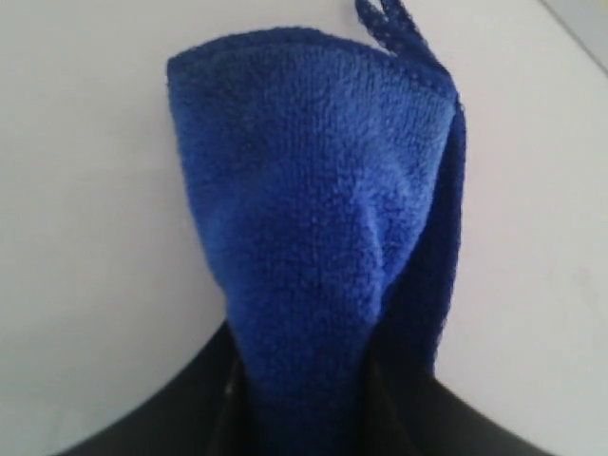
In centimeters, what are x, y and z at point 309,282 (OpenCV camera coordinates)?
(0.1, 1.3, 8.3)

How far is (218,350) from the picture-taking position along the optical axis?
85 mm

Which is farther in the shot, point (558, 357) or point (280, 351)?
point (558, 357)

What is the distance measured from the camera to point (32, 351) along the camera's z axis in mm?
117

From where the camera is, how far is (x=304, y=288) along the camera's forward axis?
3.26 inches

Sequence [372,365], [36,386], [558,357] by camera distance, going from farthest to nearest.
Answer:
[558,357], [36,386], [372,365]

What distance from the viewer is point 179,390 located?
72 millimetres

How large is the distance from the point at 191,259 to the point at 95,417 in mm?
46

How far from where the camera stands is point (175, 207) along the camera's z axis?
0.125 metres

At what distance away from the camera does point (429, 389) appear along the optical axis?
74 millimetres

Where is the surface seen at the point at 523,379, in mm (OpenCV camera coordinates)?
(73, 56, 156)

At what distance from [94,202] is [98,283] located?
21 mm

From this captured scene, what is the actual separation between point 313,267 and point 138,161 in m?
0.064

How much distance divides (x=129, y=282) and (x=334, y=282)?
6.4 cm

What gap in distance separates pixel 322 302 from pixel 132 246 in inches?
2.44

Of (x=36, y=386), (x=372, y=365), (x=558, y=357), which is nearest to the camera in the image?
(x=372, y=365)

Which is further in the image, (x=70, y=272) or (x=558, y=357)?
(x=558, y=357)

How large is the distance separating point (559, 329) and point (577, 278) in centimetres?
1.8

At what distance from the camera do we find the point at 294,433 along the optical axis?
0.085 m

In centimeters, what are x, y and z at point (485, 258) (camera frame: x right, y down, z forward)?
(5.8, 1.6, 15.0)

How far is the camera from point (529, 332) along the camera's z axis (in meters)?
0.156

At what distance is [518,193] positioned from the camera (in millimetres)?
153

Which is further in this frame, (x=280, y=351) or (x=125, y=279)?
(x=125, y=279)
